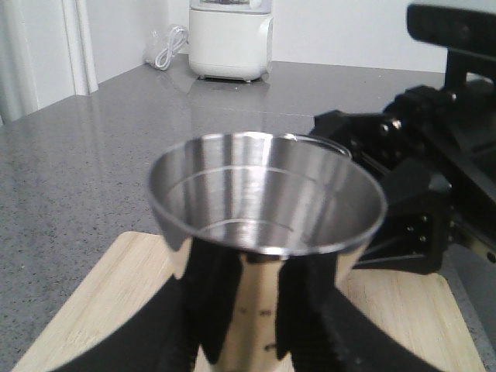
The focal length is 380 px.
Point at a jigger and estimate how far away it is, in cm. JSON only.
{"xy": [267, 217], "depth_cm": 11.6}
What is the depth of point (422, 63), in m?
1.19
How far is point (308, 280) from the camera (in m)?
0.07
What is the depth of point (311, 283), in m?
0.07
